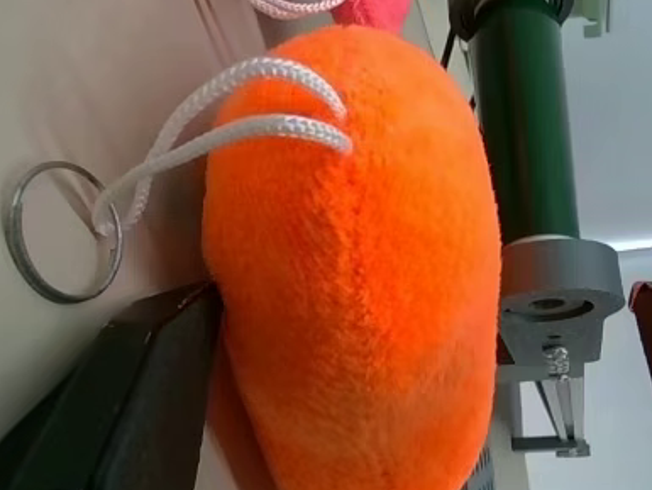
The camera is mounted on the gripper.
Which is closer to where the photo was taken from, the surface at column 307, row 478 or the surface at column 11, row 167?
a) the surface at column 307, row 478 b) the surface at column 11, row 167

b

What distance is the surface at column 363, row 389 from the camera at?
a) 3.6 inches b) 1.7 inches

a

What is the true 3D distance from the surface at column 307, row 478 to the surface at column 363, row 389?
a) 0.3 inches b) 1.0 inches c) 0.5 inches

b

